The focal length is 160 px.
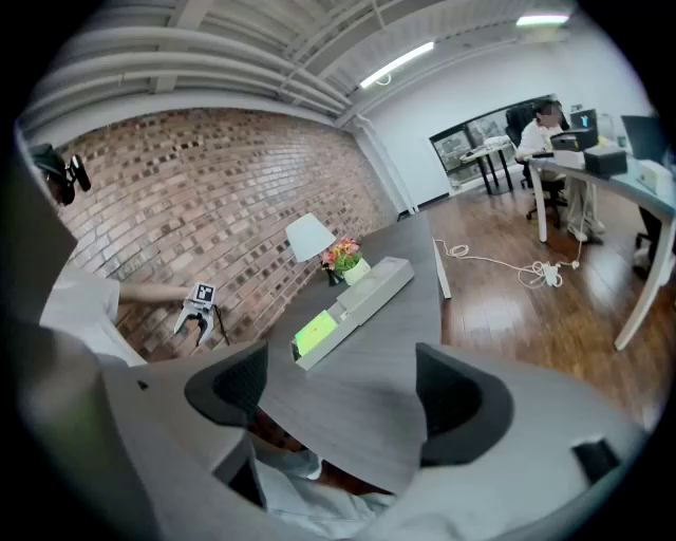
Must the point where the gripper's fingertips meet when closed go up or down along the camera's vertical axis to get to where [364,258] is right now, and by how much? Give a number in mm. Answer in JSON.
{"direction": "up", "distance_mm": 109}

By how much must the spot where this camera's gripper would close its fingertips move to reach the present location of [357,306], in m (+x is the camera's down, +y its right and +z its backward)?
(0.056, 0.060, -0.332)

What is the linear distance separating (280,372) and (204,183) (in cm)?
104.6

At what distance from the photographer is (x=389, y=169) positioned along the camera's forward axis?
9.535 ft

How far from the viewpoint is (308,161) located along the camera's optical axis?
4.907ft

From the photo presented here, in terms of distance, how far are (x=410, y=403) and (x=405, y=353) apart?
0.345 ft

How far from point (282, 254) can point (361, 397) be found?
0.923m

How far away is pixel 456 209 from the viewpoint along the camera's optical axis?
223.1cm

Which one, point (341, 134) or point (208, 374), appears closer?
point (208, 374)

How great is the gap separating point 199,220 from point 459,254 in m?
2.151

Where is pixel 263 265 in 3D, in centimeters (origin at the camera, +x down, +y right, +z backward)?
(-1.5, -44.5, -89.0)

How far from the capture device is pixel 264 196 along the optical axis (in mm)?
1001

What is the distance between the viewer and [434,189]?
288.7 cm

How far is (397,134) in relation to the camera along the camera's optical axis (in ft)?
8.236

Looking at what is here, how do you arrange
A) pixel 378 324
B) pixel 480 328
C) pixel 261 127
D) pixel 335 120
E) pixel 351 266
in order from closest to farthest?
pixel 378 324 → pixel 351 266 → pixel 480 328 → pixel 261 127 → pixel 335 120

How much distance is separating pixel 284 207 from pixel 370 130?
2.880m

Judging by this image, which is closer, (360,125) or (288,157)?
(288,157)

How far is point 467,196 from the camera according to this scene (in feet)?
7.942

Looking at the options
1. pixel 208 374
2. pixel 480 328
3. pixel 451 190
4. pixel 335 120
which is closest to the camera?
pixel 208 374

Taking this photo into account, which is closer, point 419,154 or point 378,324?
point 378,324

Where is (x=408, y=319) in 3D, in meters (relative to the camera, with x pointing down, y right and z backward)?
(0.130, 0.176, -0.374)

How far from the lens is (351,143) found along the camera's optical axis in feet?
8.824

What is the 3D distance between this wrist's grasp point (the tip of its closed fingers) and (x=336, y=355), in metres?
0.357

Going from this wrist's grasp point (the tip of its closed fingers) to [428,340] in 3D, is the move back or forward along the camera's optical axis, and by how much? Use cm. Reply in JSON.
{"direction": "forward", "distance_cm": 18.8}

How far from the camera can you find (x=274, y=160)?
3.721ft

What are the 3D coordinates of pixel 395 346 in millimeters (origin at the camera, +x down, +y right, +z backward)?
(179, 130, -334)

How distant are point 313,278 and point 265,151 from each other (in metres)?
1.124
